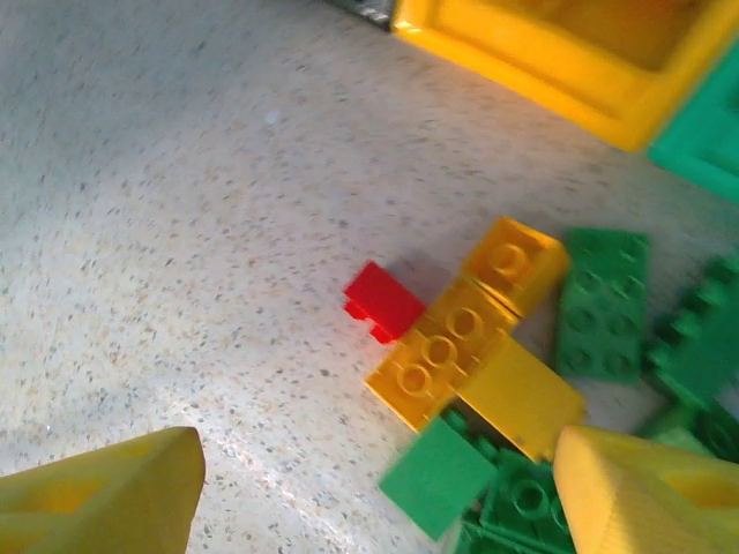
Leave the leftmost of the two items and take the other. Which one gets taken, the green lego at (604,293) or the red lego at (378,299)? the green lego
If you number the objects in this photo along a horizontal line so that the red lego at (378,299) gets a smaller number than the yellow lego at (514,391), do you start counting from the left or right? left
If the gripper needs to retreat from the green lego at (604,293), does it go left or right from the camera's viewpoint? left
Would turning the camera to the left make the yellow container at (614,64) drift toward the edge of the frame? yes
